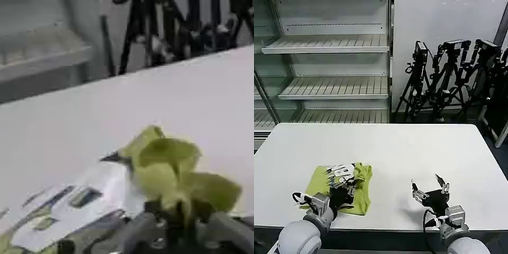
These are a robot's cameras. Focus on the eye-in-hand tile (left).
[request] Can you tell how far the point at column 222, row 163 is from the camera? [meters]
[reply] 0.368
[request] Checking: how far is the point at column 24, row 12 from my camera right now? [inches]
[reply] 51.5
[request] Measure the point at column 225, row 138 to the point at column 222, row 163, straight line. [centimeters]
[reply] 4.9
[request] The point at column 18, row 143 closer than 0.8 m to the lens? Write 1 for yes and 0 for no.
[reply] 1
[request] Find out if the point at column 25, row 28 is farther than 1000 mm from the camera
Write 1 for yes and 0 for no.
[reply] 1
